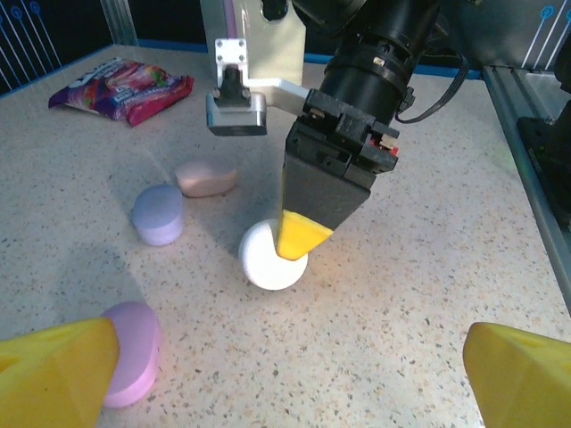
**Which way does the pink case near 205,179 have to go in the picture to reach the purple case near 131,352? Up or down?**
Down

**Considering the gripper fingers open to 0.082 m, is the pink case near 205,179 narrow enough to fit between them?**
Yep

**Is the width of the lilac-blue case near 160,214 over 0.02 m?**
Yep

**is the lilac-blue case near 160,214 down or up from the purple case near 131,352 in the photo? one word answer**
Up

